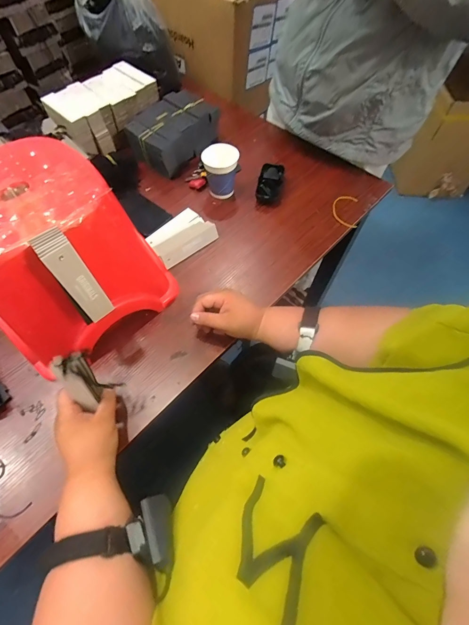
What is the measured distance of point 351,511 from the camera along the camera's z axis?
20.0 centimetres

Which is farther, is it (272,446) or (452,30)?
(452,30)

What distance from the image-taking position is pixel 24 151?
42.6 cm

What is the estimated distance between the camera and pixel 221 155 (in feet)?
2.04

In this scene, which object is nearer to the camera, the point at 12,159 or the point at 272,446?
the point at 272,446

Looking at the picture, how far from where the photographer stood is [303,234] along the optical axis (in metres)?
0.64

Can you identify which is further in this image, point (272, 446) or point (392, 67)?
point (392, 67)

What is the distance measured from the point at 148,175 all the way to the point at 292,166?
1.112ft

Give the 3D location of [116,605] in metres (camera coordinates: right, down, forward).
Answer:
(-0.109, 0.271, 0.286)

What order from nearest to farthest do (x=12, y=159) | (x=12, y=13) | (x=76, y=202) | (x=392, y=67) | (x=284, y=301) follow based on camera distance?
(x=76, y=202) < (x=12, y=159) < (x=392, y=67) < (x=12, y=13) < (x=284, y=301)

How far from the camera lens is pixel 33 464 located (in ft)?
1.40

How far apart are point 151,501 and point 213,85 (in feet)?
3.42

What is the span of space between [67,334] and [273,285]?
36.9cm

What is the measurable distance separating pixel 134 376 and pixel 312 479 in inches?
13.67

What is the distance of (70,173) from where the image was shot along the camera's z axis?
393mm

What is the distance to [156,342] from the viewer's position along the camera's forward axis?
52.1 cm

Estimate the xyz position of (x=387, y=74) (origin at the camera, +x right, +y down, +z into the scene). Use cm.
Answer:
(27.3, -42.4, 55.0)

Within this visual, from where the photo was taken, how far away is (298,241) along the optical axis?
635mm

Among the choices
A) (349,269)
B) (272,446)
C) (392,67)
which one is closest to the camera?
(272,446)

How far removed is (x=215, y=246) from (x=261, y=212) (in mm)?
140

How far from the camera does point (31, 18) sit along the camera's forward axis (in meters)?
0.67

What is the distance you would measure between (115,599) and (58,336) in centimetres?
31.2

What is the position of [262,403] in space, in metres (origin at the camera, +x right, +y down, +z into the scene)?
(0.031, 0.099, 0.337)
